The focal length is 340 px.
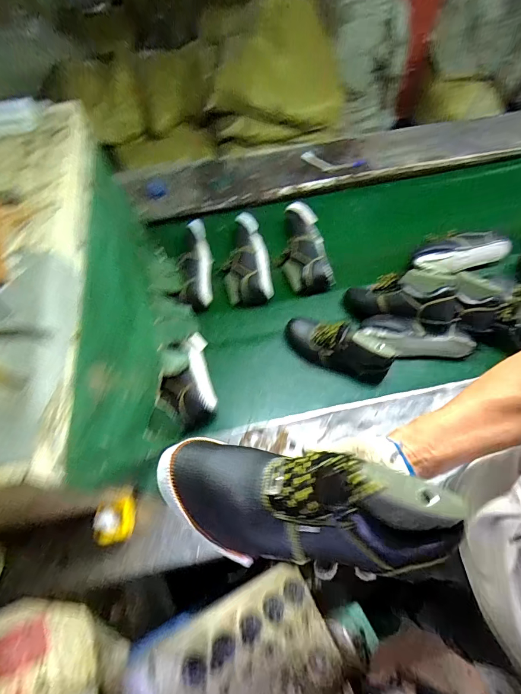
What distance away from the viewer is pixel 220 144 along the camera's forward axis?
191.1 cm

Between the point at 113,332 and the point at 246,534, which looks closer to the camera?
the point at 246,534

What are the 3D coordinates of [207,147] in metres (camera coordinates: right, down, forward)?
(-0.306, -1.161, 1.990)

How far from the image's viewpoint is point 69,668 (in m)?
0.616

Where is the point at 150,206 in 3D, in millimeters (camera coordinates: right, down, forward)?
(-366, -467, 1136)

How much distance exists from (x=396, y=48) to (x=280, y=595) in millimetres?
2197

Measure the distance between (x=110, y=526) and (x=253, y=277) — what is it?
0.667 metres

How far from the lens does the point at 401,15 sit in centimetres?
150.1

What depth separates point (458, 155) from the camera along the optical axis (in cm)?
116.3

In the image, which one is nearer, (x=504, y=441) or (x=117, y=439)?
(x=504, y=441)

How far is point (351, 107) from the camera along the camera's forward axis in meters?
1.781

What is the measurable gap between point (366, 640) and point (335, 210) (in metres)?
1.160

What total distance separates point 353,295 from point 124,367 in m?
0.604

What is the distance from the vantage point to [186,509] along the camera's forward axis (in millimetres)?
364

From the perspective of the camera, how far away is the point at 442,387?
2.560 ft

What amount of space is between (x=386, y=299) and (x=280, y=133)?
50.19 inches

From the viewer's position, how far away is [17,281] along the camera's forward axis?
0.547 metres

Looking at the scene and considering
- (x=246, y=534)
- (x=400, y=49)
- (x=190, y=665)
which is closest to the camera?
(x=246, y=534)

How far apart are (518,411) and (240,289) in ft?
2.349

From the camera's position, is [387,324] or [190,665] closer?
[190,665]

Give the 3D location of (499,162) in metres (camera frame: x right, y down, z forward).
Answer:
(0.825, -0.637, 1.176)

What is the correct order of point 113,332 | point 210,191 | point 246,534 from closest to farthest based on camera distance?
1. point 246,534
2. point 113,332
3. point 210,191

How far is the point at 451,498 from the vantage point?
0.318 m
